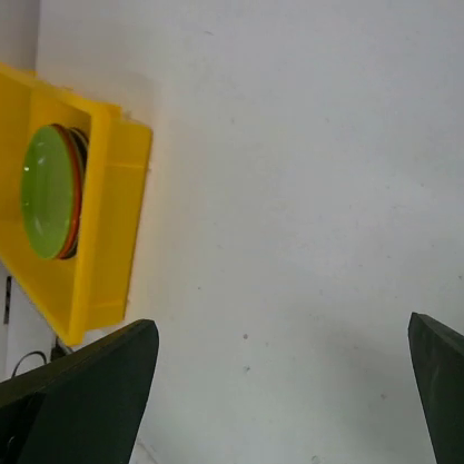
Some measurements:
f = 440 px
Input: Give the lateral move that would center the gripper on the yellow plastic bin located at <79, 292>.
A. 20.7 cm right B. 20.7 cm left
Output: B.
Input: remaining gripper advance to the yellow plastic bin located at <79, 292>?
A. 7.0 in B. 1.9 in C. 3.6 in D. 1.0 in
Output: A.
